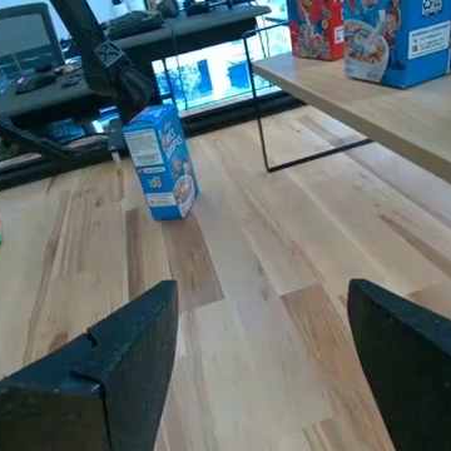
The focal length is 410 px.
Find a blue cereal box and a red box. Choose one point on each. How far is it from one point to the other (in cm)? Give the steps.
Blue cereal box: at (153, 130), depth ≈ 44.3 cm
Red box: at (312, 25), depth ≈ 41.2 cm
Difference across the image ≈ 19.5 cm
Depth difference = 44.3 - 41.2 = 3.1 cm
Distance = √(difference across the image² + depth difference²) = √(19.5² + 3.1²) = 19.7 cm
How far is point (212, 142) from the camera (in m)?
0.712
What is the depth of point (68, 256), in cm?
48.4
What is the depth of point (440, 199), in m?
0.430
